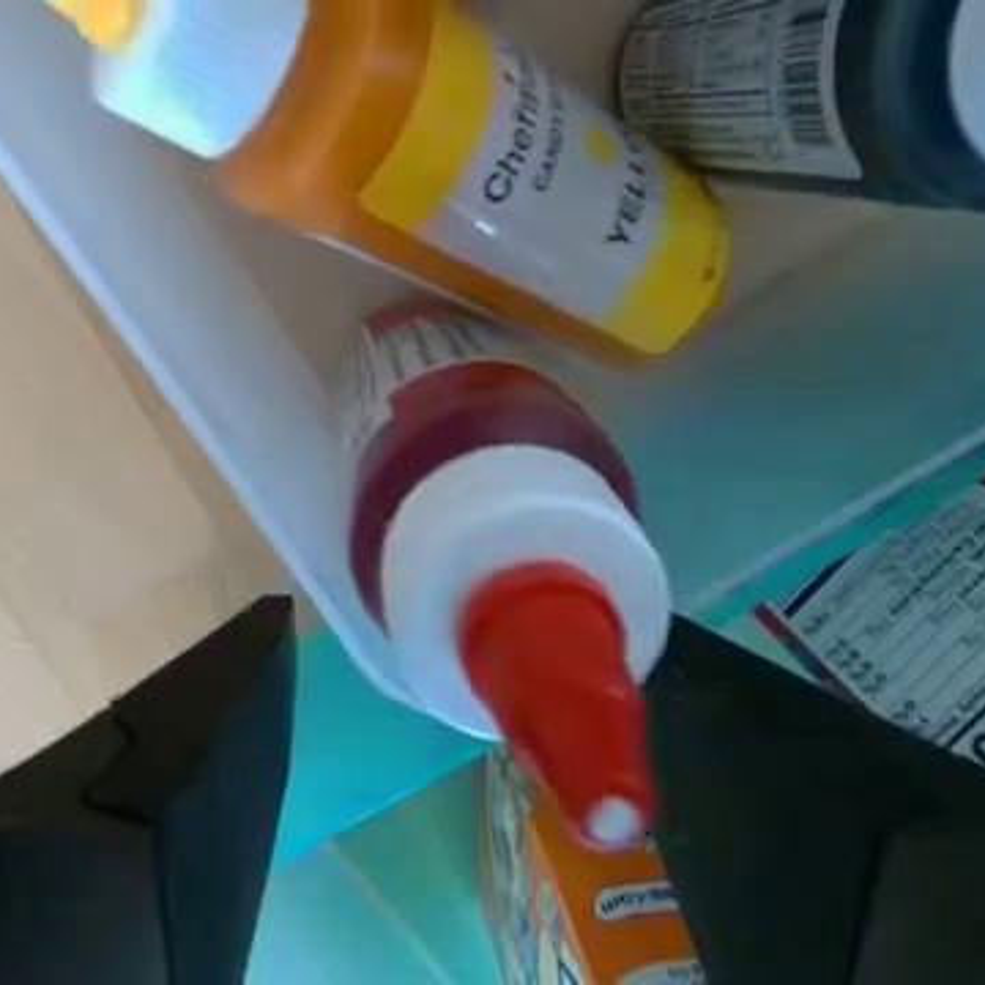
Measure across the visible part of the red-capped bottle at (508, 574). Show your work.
Physical size: about 3.1 cm
Edges: (360, 581), (661, 568)
Apparent size = sqrt((661 - 360)^2 + (581 - 568)^2) = 301 px
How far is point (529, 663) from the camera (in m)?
0.07
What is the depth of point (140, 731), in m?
0.07
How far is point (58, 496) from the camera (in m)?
0.18
